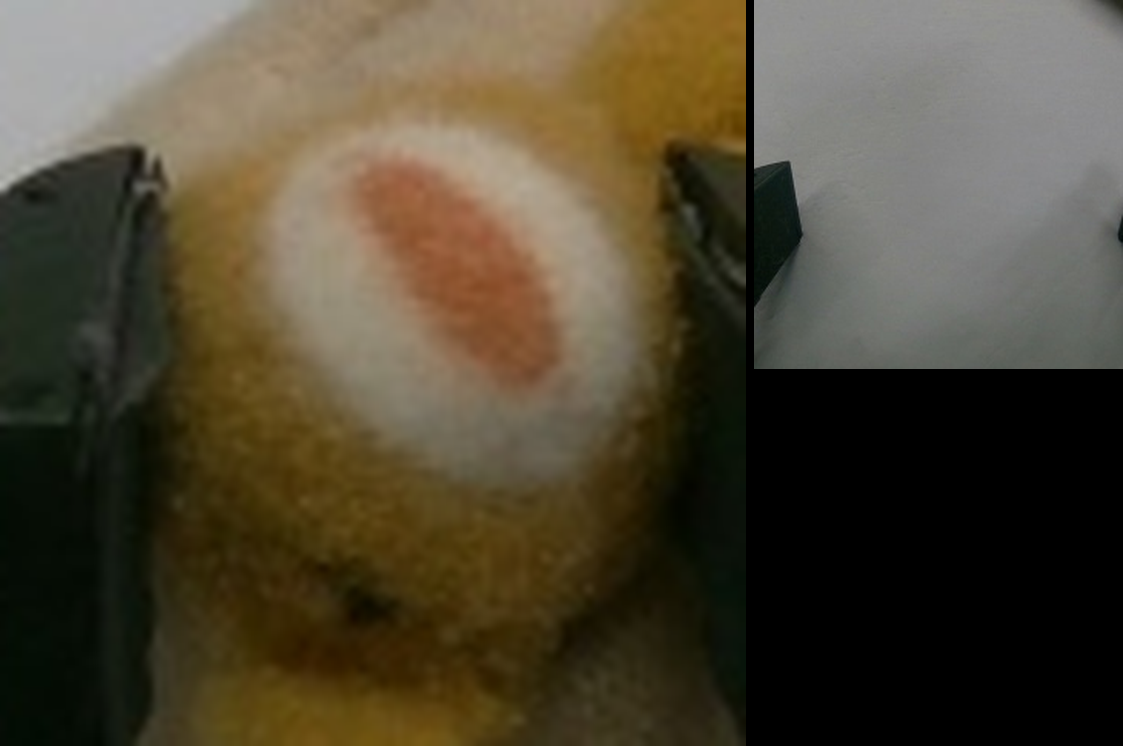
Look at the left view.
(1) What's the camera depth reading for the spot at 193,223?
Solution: 99mm
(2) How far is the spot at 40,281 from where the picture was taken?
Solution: 88mm
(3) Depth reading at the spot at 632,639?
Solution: 101mm
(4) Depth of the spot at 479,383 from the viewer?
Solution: 90mm
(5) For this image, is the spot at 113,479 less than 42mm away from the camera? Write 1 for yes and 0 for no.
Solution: 0
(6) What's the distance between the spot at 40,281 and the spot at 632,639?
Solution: 43mm
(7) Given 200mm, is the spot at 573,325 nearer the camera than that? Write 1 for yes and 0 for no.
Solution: 1
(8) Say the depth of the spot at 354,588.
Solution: 93mm
